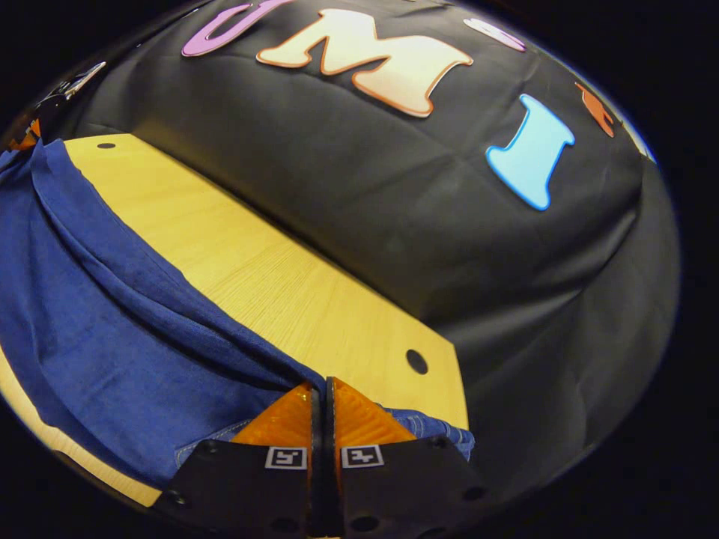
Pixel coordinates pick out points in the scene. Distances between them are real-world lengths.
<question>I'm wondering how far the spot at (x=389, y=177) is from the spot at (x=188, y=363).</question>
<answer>around 14.3 inches</answer>
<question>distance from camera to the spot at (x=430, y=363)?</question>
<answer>around 14.9 inches</answer>
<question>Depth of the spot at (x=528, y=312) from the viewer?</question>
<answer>around 18.9 inches</answer>
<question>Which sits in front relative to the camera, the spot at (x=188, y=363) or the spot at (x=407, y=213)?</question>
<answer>the spot at (x=188, y=363)</answer>
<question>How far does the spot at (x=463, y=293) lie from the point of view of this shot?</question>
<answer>around 17.7 inches</answer>
